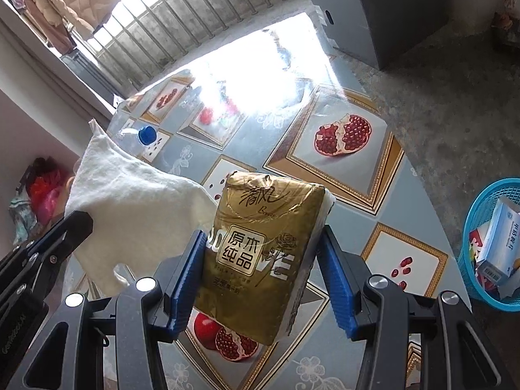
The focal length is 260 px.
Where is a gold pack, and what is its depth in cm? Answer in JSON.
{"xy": [263, 255], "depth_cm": 10.1}
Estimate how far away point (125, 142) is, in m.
0.406
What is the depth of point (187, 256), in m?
0.096
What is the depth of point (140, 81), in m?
2.302
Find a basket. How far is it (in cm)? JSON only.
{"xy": [471, 230], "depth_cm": 34.2}
